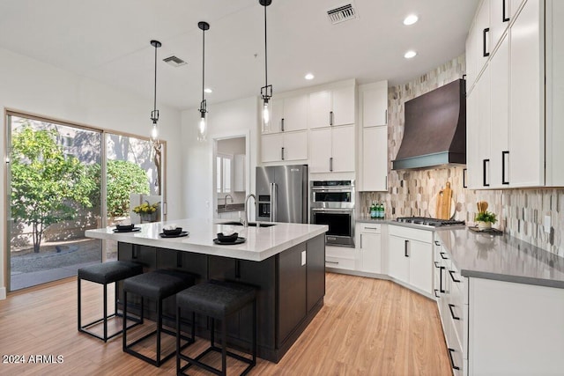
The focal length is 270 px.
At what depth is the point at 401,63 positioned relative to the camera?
3621mm

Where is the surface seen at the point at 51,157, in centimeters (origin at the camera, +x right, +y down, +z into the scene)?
(-323, -43, 381)

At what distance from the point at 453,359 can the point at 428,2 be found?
2.94 meters

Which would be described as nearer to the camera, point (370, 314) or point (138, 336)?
point (138, 336)

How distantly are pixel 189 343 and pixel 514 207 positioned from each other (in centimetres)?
304

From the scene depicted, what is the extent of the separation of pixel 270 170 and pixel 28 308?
3.46 m

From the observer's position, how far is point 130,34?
9.78 ft

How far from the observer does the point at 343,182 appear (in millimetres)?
4191

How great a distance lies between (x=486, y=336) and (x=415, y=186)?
2961 millimetres

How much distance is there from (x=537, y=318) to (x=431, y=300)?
206 cm

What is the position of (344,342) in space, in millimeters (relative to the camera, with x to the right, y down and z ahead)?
(528, 1312, 2309)

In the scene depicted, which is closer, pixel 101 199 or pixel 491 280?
pixel 491 280

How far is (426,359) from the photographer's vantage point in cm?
207

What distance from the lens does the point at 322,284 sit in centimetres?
299

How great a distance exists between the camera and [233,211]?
261 inches

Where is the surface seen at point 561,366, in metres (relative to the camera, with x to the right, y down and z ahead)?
(1.28, 0.82, 1.24)

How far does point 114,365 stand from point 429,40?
4284 mm

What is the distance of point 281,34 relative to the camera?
2971 millimetres

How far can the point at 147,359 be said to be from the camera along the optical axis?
2.04 metres

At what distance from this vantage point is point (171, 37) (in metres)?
3.04

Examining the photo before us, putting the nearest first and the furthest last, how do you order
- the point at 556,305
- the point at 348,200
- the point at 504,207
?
1. the point at 556,305
2. the point at 504,207
3. the point at 348,200

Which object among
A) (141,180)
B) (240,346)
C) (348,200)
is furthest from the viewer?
(141,180)

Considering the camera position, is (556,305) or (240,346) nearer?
(556,305)
